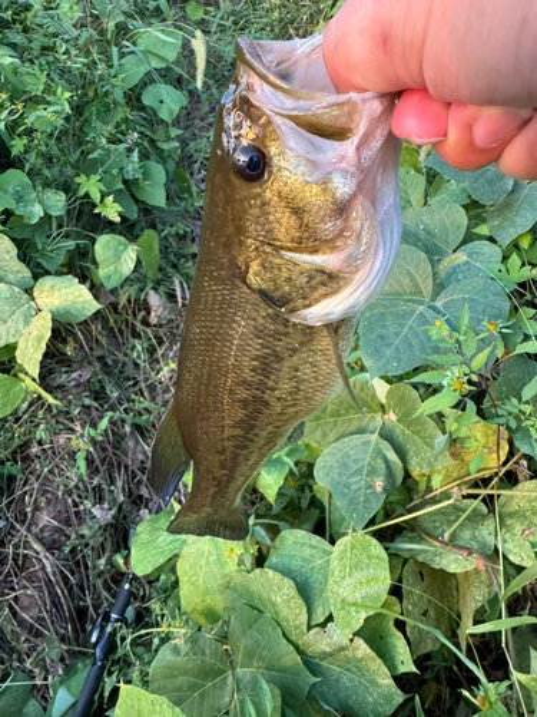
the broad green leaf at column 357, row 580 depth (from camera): 61cm.
